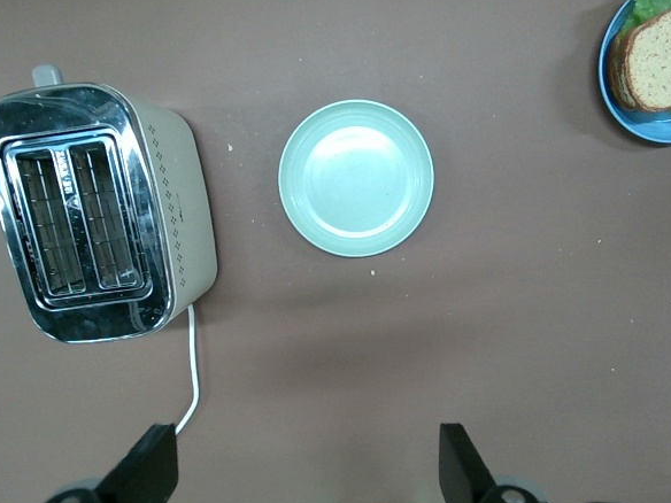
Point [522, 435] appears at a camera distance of 25.9 in.
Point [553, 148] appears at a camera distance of 23.2 in.
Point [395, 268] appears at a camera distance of 24.3 in.
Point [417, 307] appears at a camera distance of 24.6 in.
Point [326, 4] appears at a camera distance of 22.2 in.
